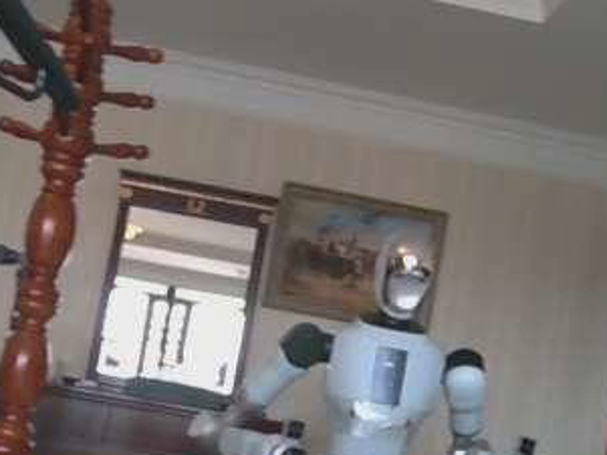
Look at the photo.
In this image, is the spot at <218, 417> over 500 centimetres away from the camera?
nope
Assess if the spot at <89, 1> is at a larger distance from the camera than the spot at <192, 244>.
nope
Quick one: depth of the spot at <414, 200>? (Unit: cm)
397 centimetres
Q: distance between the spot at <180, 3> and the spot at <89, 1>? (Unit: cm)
212 centimetres
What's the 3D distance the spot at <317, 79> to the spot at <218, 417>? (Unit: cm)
229 centimetres
